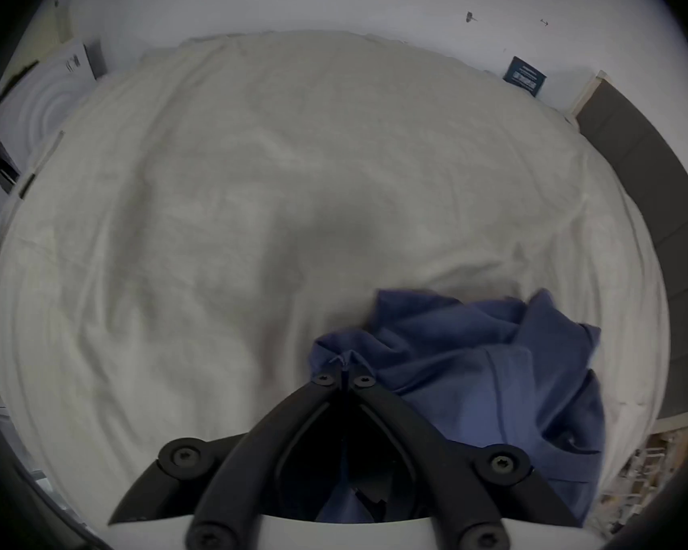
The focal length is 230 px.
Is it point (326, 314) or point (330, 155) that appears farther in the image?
point (330, 155)

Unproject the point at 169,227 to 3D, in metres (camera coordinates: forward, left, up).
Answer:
(0.126, 0.120, 0.031)

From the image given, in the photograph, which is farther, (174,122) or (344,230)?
(174,122)

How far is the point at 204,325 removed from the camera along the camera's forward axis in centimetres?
11.1

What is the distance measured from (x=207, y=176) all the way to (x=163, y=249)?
6.4cm

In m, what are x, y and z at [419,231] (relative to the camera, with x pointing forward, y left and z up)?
(0.149, -0.052, 0.030)

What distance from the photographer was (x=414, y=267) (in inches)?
5.50

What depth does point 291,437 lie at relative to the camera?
55mm

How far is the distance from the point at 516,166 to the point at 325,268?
26.2cm

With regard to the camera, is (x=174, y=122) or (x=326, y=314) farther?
(x=174, y=122)

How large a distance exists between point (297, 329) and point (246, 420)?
0.192 feet

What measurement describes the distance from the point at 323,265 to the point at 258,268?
0.038 metres

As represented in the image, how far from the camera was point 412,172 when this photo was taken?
0.555 feet

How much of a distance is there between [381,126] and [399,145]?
0.101ft

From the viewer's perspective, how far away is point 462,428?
0.095 m

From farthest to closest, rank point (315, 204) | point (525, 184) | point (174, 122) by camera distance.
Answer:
1. point (525, 184)
2. point (174, 122)
3. point (315, 204)

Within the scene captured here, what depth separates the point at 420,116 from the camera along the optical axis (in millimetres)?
208

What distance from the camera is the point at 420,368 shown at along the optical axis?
0.368ft

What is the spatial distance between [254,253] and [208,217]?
0.147 ft

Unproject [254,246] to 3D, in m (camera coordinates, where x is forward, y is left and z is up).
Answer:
(0.129, 0.053, 0.017)

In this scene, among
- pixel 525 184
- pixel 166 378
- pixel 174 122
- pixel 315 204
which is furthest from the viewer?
pixel 525 184

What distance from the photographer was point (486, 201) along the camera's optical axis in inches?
6.72

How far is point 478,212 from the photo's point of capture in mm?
165
